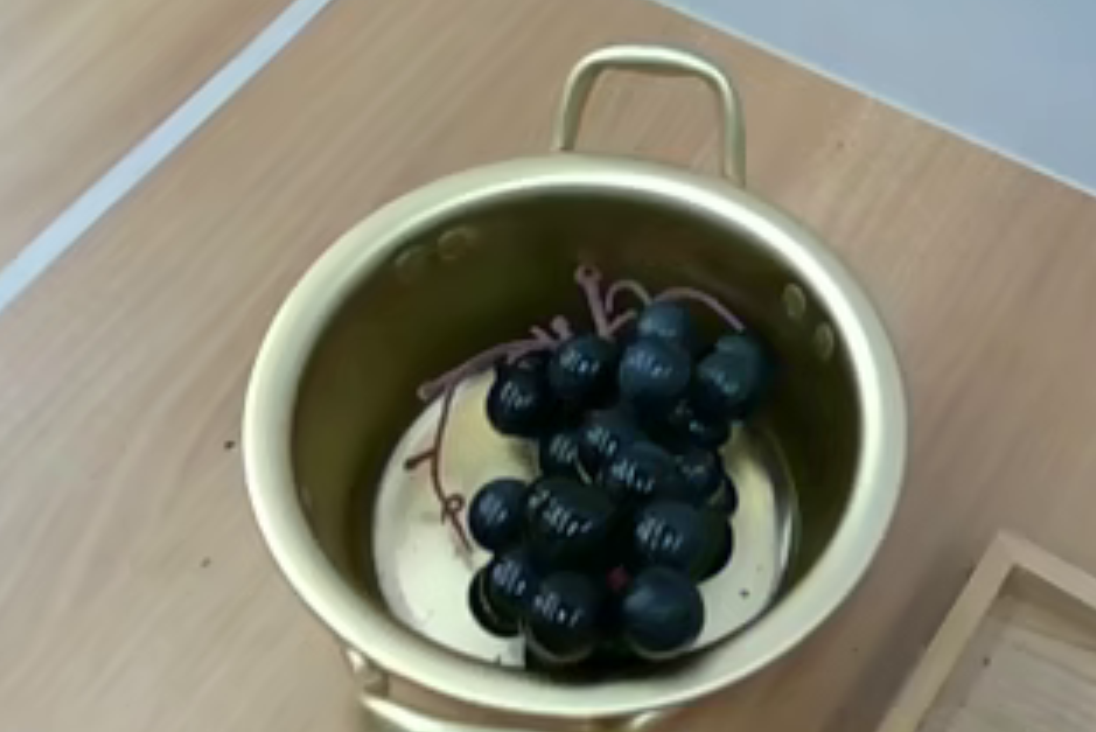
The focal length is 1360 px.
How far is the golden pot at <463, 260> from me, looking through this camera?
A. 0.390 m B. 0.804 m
A

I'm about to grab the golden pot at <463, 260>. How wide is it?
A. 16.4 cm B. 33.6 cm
A

